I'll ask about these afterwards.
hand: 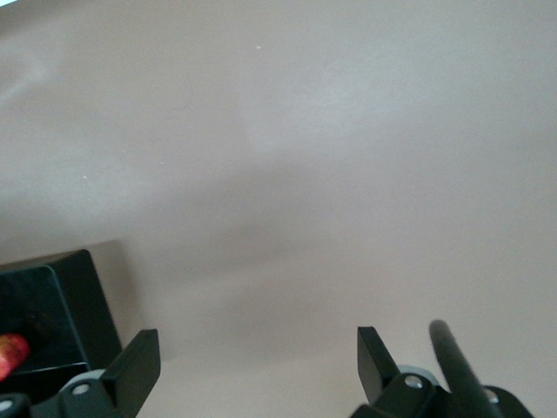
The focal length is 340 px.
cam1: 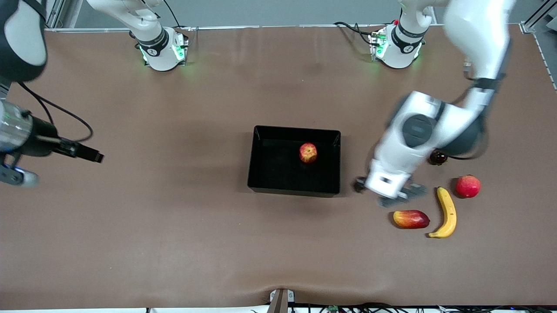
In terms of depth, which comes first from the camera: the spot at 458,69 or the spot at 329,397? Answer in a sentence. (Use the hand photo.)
Between the spot at 458,69 and the spot at 329,397, the lens is nearest to the spot at 458,69.

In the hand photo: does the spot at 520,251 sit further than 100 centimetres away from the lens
no

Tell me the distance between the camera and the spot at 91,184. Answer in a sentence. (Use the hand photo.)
The spot at 91,184 lies at roughly 57.8 centimetres from the camera.

